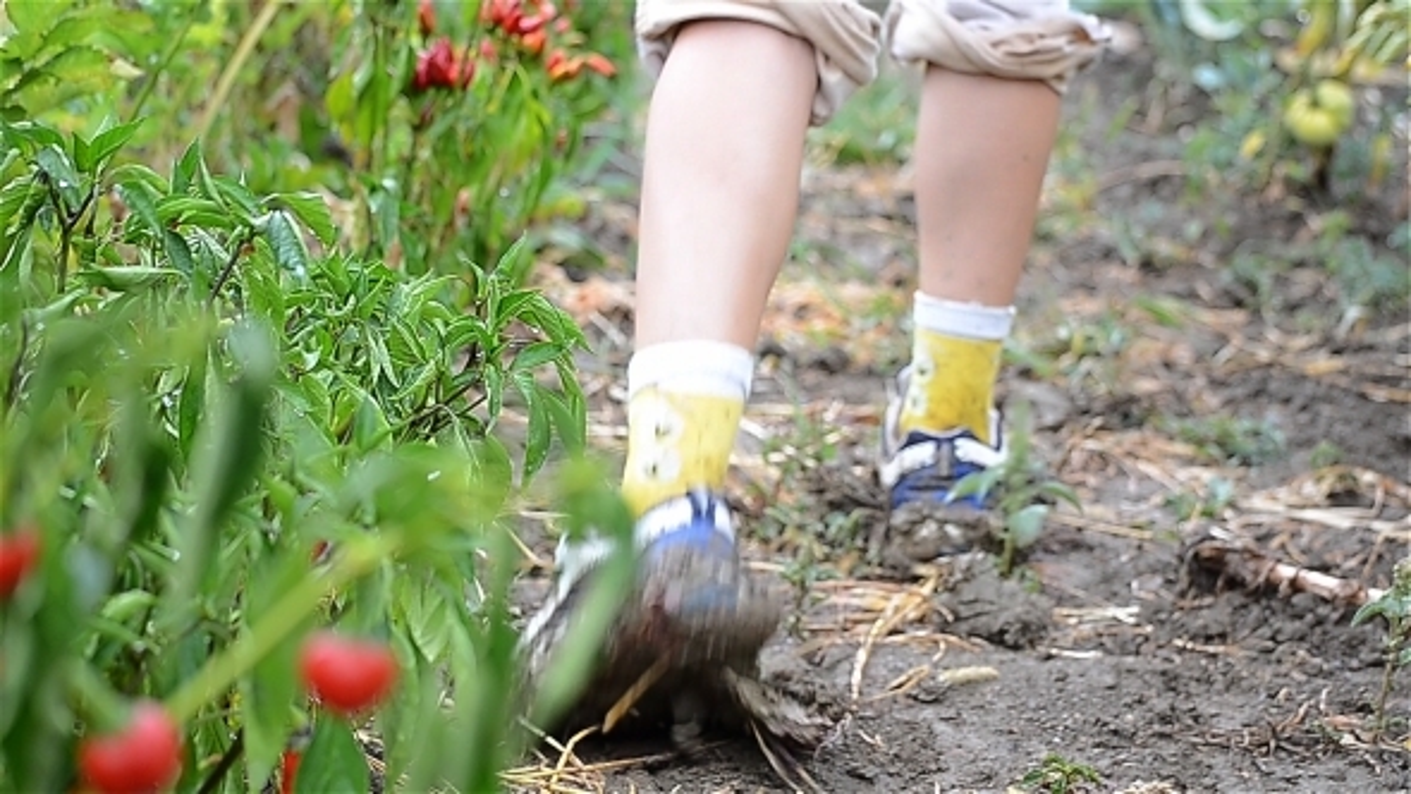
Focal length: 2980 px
- What would you say the width of the sneaker @ 663,603 is (m)?
- Roughly 0.07 m
- Does the yellow sock @ 677,443 measure less than 0.1 m from side to side? (yes/no)
- Yes
- Distance, the yellow sock @ 677,443 to the green leaf @ 223,462 (m)?
- Roughly 0.53 m
- Actual length of the white sock cuff @ 692,369, please. Use m.
- Roughly 0.06 m
- Which object, the green leaf @ 223,462 or the yellow sock @ 677,443, has more distance to the camera?
- The yellow sock
- Which of the white sock cuff @ 692,369 or the twig @ 1275,572 is the shorter distance from the camera?
- The white sock cuff
